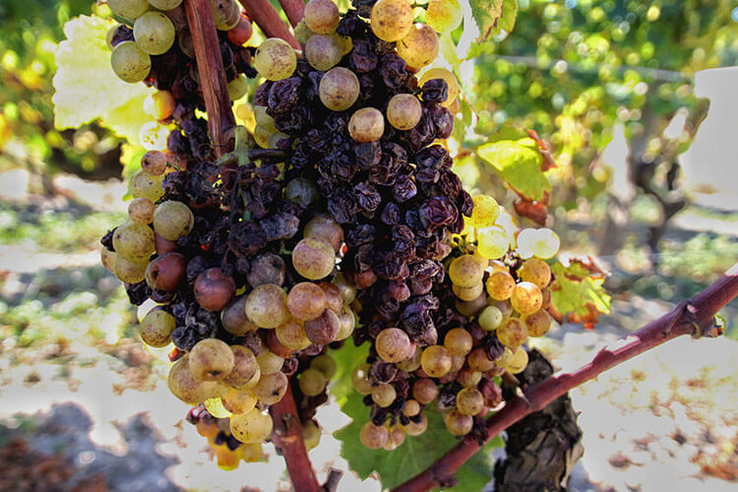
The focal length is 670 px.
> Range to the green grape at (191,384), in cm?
20.0 cm
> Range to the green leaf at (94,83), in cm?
30.7 cm
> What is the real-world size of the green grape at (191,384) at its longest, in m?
0.017 m
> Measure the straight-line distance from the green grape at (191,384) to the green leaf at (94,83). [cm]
17.4 cm
